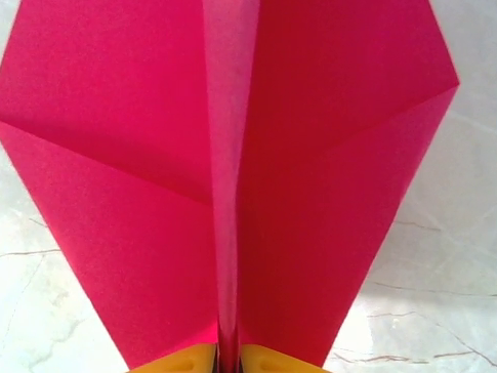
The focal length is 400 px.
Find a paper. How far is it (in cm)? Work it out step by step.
Pixel: (215, 129)
Endpoints: (14, 167), (417, 167)
Size in the image = 417 − 14 = 403 px
Physical size ≈ 8.2 cm
Distance from the camera = focal length × physical size ÷ size in the image = 400 × 8.2 ÷ 403 = 8.1 cm
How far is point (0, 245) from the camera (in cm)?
13.0
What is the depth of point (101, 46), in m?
0.077
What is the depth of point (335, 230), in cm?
8.5
